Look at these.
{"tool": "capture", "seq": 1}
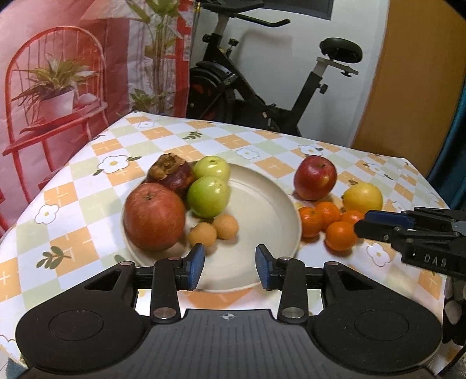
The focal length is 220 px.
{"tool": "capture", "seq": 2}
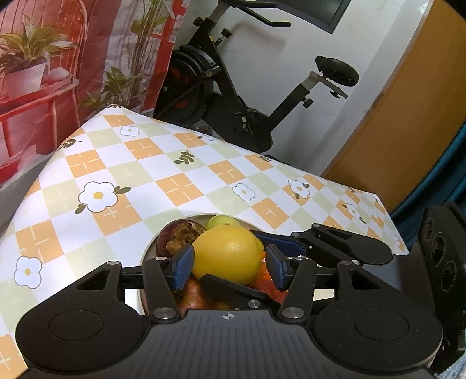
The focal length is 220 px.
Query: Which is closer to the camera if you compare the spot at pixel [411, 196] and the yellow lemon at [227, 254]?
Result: the yellow lemon at [227, 254]
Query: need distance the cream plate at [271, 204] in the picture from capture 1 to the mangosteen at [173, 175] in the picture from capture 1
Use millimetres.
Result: 128 mm
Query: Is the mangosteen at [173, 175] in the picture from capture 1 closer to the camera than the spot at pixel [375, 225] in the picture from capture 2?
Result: yes
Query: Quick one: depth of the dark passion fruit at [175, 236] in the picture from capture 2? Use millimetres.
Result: 203 mm
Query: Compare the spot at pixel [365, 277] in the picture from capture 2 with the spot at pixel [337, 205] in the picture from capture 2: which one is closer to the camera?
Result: the spot at pixel [365, 277] in the picture from capture 2
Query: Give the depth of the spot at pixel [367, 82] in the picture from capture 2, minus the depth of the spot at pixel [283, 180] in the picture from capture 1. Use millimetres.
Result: 592 mm
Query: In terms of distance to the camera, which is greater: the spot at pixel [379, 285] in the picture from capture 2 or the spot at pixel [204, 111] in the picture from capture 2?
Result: the spot at pixel [204, 111] in the picture from capture 2
